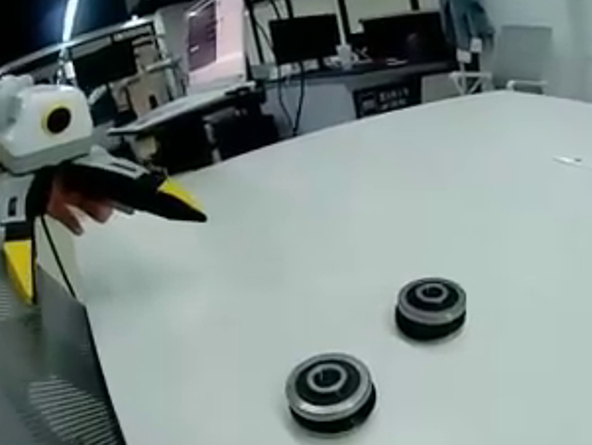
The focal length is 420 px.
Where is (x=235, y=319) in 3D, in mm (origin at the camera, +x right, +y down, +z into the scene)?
(-42, 67, 280)

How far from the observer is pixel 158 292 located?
0.339 m

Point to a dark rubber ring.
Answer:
(299,392)

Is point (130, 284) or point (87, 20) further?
point (87, 20)

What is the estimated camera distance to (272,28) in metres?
2.618

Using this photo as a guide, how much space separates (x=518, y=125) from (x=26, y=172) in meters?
0.748

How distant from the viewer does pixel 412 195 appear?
427 millimetres

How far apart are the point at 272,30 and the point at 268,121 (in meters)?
0.645

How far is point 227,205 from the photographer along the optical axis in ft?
1.644

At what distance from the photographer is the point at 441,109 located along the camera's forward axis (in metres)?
0.864

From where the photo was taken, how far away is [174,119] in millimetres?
755

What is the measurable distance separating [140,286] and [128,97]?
4.122 metres

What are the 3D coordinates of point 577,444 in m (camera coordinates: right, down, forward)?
(0.130, 0.092, 0.137)

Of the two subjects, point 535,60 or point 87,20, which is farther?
point 87,20

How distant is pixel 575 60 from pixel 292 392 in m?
2.448

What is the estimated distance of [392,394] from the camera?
19.3 centimetres

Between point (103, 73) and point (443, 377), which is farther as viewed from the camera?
point (103, 73)

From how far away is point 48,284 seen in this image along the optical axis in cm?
32.2
